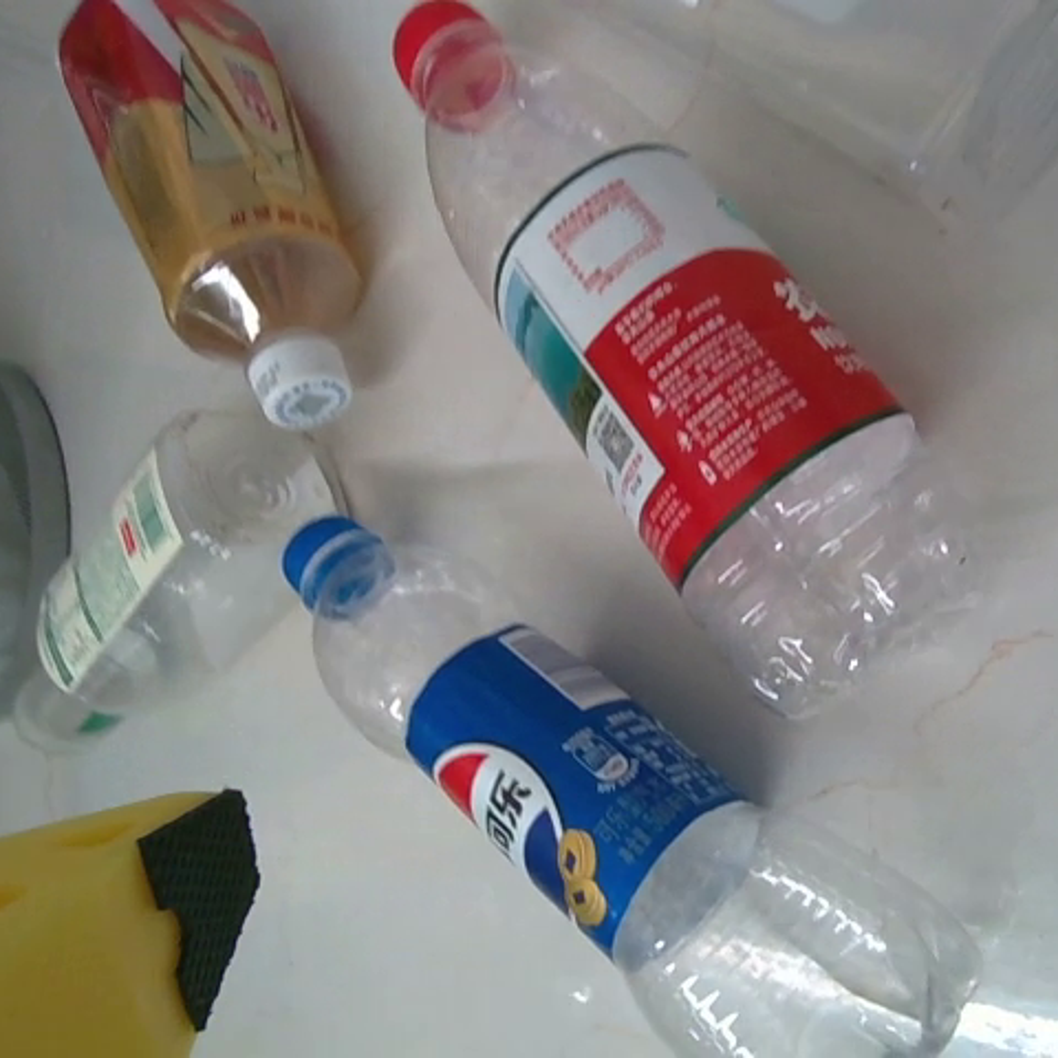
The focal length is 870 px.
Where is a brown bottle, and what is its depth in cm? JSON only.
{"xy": [173, 82], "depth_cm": 29.4}
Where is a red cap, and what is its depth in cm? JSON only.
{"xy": [408, 42], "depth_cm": 25.0}
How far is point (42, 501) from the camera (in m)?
0.446
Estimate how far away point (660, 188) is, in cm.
19.7
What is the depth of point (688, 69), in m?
0.250
